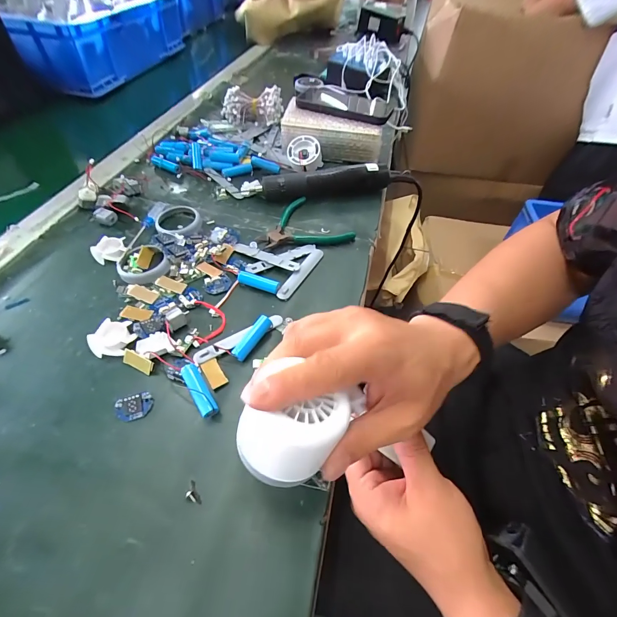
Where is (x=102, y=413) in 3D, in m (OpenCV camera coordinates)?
(-0.177, 0.090, 0.280)

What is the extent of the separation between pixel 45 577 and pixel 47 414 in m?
0.12

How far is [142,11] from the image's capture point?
0.66m

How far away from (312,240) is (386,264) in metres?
0.47

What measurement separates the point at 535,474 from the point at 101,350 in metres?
0.41

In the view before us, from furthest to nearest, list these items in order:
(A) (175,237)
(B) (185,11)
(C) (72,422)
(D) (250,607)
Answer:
(B) (185,11), (A) (175,237), (C) (72,422), (D) (250,607)

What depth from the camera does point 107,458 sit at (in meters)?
0.26

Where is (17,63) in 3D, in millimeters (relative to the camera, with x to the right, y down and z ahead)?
(-509, -427, 571)

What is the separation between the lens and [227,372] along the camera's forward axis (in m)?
0.31

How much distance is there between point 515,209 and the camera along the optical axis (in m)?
1.17

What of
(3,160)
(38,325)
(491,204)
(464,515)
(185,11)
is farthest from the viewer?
(491,204)

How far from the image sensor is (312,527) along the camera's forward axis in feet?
0.77

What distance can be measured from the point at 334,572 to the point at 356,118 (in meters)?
0.64

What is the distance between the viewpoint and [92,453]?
25.9cm

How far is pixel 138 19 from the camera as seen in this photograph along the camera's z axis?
660 mm

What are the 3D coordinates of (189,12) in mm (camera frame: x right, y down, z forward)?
(-316, -788, 870)

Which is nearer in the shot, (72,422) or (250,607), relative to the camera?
(250,607)

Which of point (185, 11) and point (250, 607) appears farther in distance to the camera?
point (185, 11)

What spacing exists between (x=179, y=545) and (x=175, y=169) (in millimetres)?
493

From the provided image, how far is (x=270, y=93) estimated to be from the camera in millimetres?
587

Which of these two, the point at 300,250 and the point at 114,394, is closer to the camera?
the point at 114,394

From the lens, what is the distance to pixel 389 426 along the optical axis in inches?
8.10

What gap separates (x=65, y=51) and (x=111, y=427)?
0.68 meters
